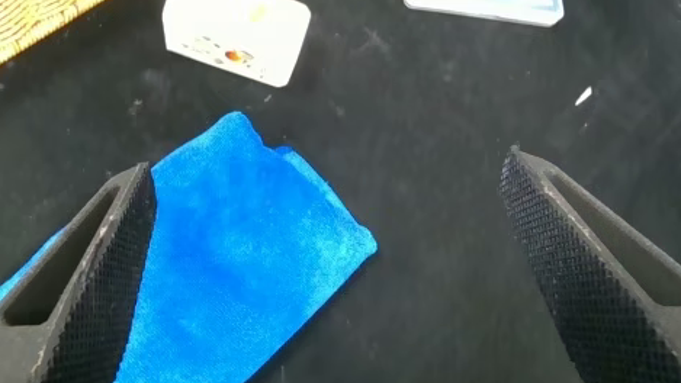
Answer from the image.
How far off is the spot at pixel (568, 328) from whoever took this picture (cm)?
10.2
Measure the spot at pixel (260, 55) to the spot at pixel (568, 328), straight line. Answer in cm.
22.2
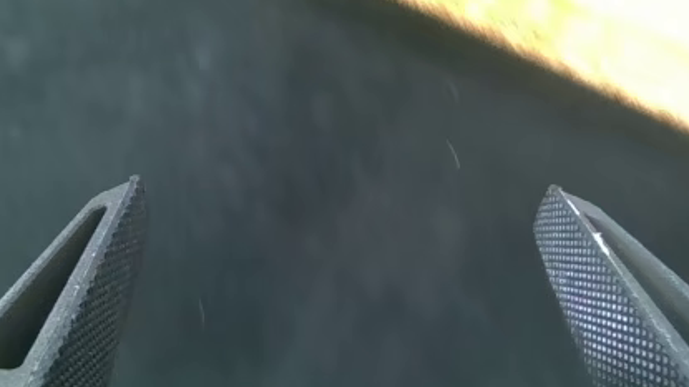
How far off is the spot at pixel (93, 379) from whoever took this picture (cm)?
8.9
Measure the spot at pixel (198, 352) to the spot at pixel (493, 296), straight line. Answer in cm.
16.4
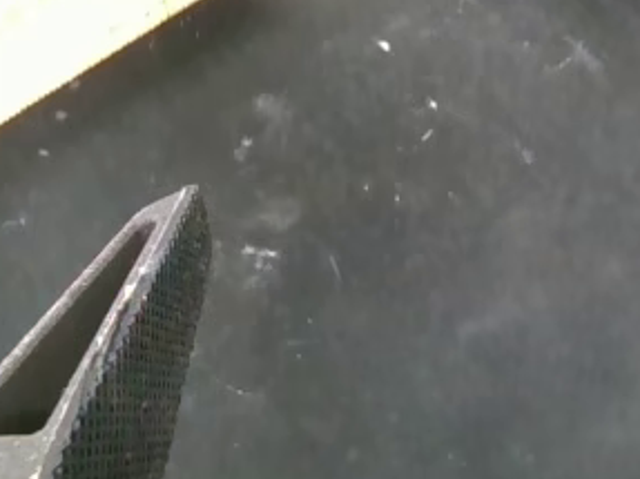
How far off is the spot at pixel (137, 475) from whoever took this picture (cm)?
9.5
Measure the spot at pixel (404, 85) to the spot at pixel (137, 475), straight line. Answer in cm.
26.4
